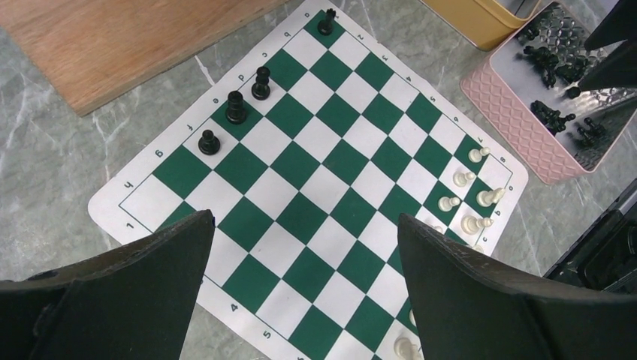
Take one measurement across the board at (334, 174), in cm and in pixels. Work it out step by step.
Actual span ≈ 33.1 cm
Edge pixels: (217, 317), (417, 76)
Span in pixels = √((417 − 217)² + (317 − 76)²) = 313 px
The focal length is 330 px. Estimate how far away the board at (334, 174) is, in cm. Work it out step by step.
Distance from the camera = focal length × actual span ÷ span in pixels = 330 × 33.1 ÷ 313 = 34.9 cm
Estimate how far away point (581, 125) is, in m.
0.431
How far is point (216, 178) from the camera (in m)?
0.298
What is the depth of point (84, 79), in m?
0.278
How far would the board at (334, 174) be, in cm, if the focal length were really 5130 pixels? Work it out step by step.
Distance from the camera = focal length × actual span ÷ span in pixels = 5130 × 33.1 ÷ 313 = 542.5 cm
